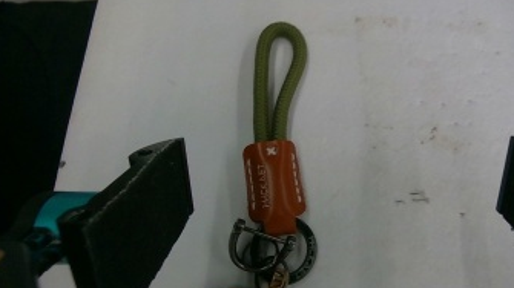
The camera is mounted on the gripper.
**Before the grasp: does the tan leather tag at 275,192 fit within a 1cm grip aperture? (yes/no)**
no

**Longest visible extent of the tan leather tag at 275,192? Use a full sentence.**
At its longest, the tan leather tag at 275,192 measures roughly 4.0cm.

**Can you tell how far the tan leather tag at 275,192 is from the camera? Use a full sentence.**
The range from the camera to the tan leather tag at 275,192 is 13.9cm.

